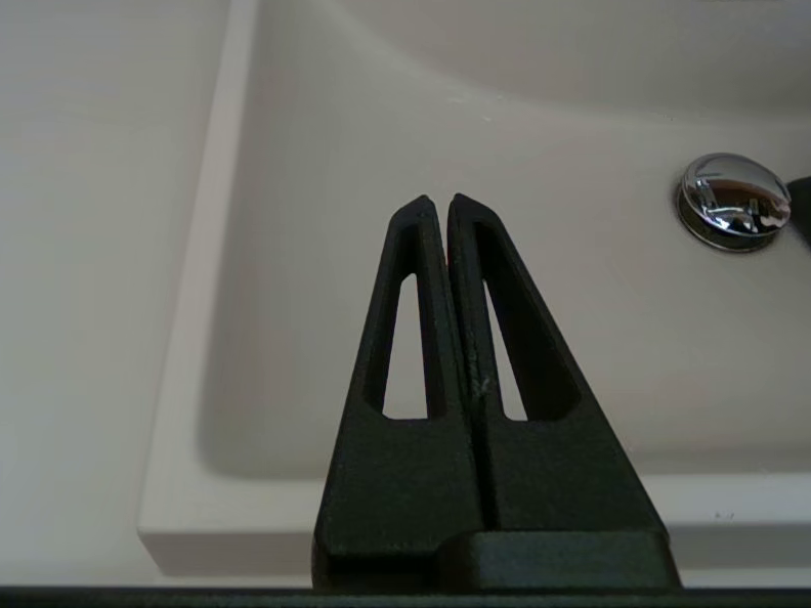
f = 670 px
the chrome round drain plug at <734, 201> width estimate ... 70 millimetres
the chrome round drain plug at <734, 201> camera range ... 433 millimetres
